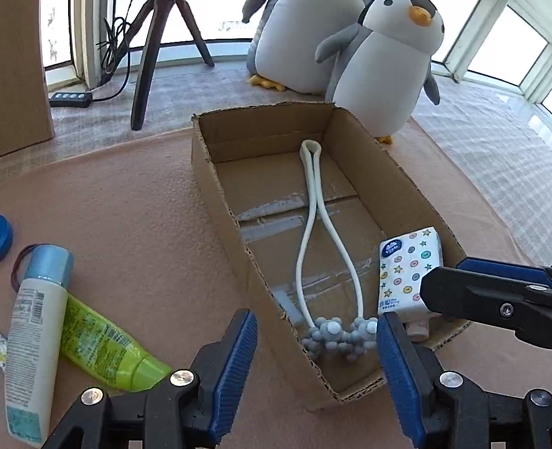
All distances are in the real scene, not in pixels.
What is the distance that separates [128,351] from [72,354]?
0.156ft

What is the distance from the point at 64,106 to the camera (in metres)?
0.34

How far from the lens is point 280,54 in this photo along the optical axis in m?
0.40

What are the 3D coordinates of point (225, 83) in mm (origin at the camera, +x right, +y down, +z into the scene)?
(-79, -205, 434)

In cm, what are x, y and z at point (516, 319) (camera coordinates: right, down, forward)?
(7.7, 3.1, 7.8)

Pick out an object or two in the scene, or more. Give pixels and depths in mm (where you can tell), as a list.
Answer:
- green tube (109,343): 185 mm
- white tube (34,341)
- tripod (152,45): 303 mm
- power strip (70,99): 340 mm
- Vinda tissue pack (406,274): 232 mm
- open cardboard box (212,196)

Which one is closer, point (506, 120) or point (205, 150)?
point (205, 150)

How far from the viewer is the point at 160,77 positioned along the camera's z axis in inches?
16.42

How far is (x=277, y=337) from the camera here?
0.20 metres

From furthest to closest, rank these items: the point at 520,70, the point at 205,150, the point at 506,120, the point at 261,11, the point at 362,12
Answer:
1. the point at 520,70
2. the point at 506,120
3. the point at 261,11
4. the point at 362,12
5. the point at 205,150

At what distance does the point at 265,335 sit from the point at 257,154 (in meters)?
0.19

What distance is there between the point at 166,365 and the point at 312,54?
1.308 ft

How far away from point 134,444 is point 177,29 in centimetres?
53.3

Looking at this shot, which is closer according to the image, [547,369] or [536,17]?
[547,369]

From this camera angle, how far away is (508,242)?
35.8cm

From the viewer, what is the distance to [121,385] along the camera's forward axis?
169 millimetres

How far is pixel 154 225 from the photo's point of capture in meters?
0.27

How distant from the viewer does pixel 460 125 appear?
55.2cm
